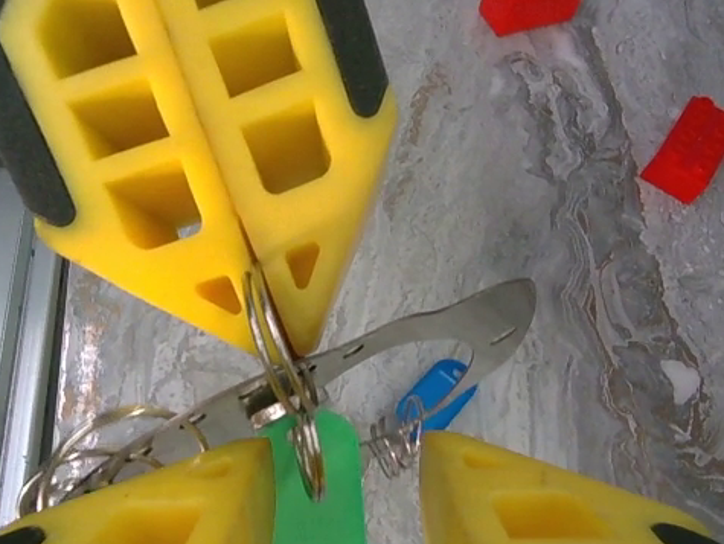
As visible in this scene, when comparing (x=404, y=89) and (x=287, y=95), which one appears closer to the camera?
(x=287, y=95)

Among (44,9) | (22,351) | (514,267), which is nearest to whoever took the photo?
(44,9)

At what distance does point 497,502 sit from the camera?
0.072 m

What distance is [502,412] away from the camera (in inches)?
10.99

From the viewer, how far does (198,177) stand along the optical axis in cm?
7.8

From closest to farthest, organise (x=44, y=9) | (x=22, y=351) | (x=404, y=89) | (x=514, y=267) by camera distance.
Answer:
1. (x=44, y=9)
2. (x=22, y=351)
3. (x=514, y=267)
4. (x=404, y=89)

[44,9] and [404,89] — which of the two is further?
[404,89]

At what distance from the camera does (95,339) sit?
0.903 ft

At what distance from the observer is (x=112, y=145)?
82mm

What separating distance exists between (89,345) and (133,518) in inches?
8.86

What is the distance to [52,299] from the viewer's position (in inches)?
11.26

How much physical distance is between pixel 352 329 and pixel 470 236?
0.274 feet

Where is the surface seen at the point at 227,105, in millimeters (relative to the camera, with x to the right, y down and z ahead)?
(-18, -22, 76)

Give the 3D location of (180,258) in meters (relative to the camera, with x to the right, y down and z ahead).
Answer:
(-0.025, -0.002, 0.080)

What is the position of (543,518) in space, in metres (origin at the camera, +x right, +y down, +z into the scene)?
(0.022, 0.030, 0.075)

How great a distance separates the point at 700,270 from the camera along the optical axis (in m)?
0.325

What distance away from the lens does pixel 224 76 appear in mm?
80

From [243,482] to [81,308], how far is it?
0.781 feet

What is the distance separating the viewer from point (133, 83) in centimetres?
7.4

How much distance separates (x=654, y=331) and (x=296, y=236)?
0.275m

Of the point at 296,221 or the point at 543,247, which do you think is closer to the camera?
the point at 296,221

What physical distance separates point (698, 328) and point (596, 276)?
0.182 ft

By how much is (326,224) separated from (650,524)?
5.2 cm
